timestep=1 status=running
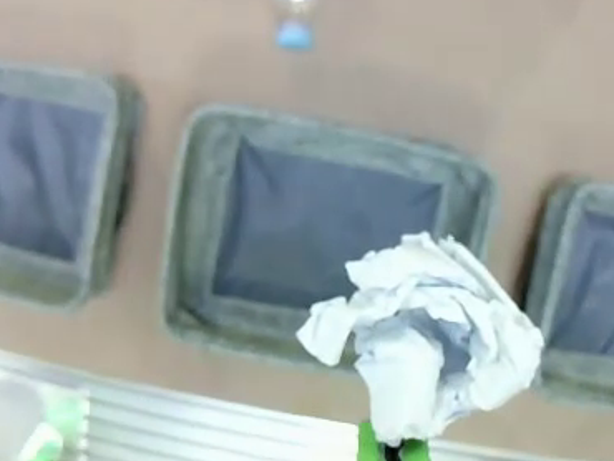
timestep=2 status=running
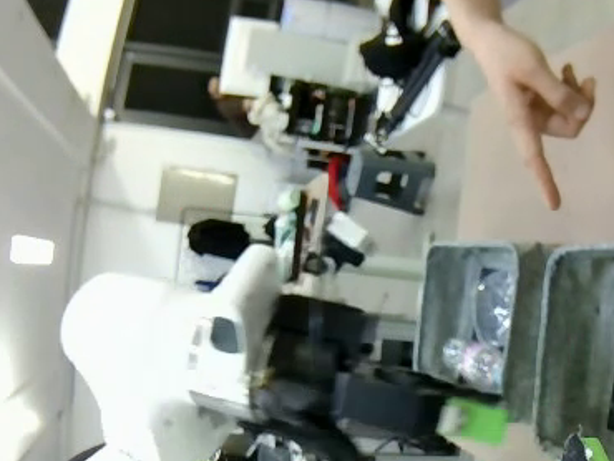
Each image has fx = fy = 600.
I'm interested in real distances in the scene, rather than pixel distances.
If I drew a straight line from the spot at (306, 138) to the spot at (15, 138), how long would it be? 220.7 centimetres
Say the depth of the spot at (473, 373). 80.1 centimetres
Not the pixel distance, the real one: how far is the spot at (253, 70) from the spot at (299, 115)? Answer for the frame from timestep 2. 76.0 centimetres
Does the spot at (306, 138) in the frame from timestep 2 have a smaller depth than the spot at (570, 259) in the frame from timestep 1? no
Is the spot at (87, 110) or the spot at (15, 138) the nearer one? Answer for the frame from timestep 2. the spot at (15, 138)
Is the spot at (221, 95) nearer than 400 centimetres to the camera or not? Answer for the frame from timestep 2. no
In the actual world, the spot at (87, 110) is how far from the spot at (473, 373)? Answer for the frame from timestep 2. 540.9 centimetres
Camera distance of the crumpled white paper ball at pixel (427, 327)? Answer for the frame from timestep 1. 13.8 centimetres
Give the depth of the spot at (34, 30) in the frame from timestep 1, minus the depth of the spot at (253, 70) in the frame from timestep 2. -469.1 centimetres
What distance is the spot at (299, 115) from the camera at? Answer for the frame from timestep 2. 488.1 centimetres
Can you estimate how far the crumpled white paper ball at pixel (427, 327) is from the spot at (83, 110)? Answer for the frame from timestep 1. 54.6 centimetres
